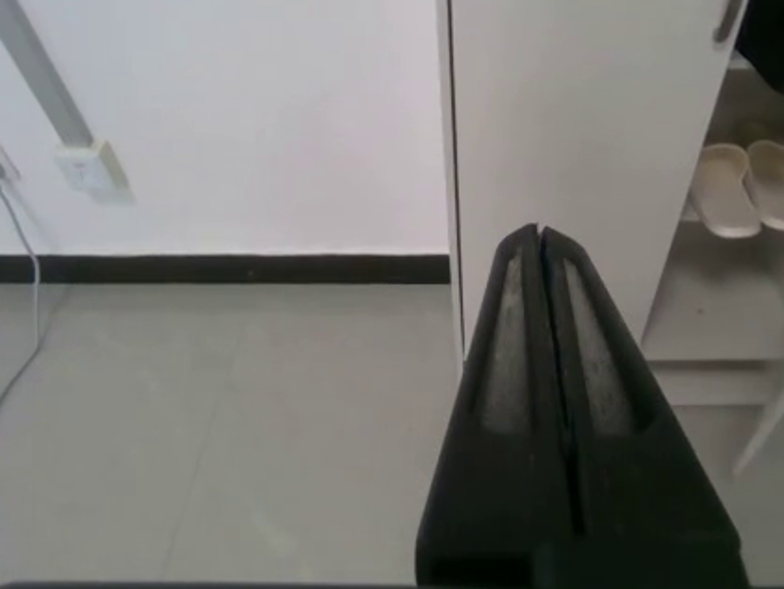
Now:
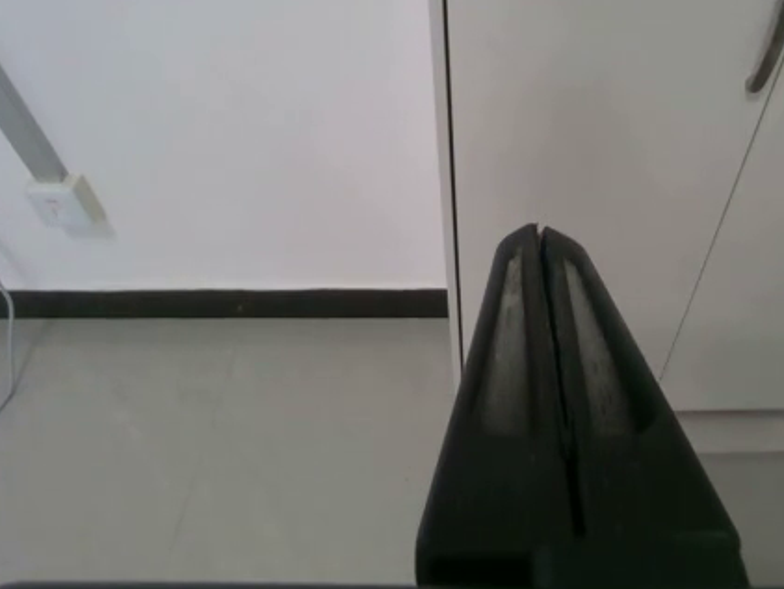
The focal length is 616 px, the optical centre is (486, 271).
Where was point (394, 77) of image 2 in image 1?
[400, 46]
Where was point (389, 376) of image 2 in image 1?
[393, 336]
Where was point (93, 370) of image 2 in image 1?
[114, 330]
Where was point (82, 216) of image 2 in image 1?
[106, 180]
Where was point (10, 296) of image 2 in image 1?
[37, 260]
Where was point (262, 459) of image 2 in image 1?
[274, 410]
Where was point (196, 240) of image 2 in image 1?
[212, 205]
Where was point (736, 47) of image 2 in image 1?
[702, 0]
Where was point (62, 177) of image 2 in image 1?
[88, 142]
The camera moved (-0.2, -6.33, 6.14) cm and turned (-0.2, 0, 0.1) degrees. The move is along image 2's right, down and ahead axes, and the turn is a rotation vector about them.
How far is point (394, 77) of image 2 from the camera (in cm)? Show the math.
In image 1: (400, 46)
Lens distortion: small
Without the rotation = (400, 46) rotated by (0.2, 0, -0.1) degrees = (399, 44)
Disparity in y = 44 - 77 = -33 px
Pixels from centre = 44 - 271 = -227 px
Depth = (focal length * move down - pixels from centre * move ahead) / disparity = (616 * (-6.33) - (-227) * 6.14) / (-33) = (-3899.28 - (-1393.78)) / (-33) = -2505.5 / (-33) = 75.9 cm
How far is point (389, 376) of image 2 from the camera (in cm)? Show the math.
In image 1: (393, 336)
Lens distortion: small
Without the rotation = (393, 336) rotated by (0.2, 0, -0.1) degrees = (393, 334)
Disparity in y = 334 - 376 = -42 px
Pixels from centre = 334 - 271 = 63 px
Depth = (focal length * move down - pixels from centre * move ahead) / disparity = (616 * (-6.33) - 63 * 6.14) / (-42) = (-3899.28 - 386.82) / (-42) = -4286.1 / (-42) = 102.1 cm
